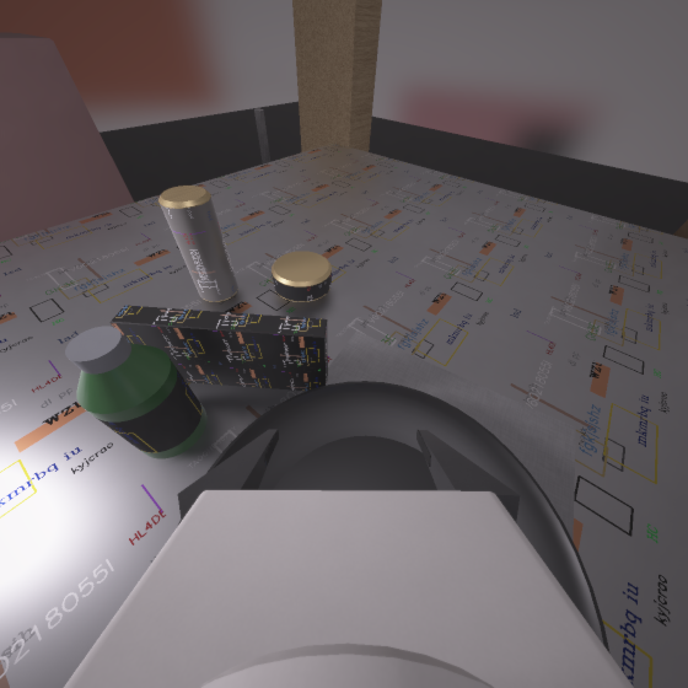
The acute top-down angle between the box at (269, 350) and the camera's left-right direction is 3°.
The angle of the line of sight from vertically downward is 41°.
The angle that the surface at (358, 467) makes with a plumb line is 90°.
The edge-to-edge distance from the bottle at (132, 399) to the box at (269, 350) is 2cm.
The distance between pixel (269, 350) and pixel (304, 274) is 17cm.
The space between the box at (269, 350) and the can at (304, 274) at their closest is 12cm.
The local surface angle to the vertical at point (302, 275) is 89°.
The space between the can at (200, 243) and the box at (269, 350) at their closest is 11cm.
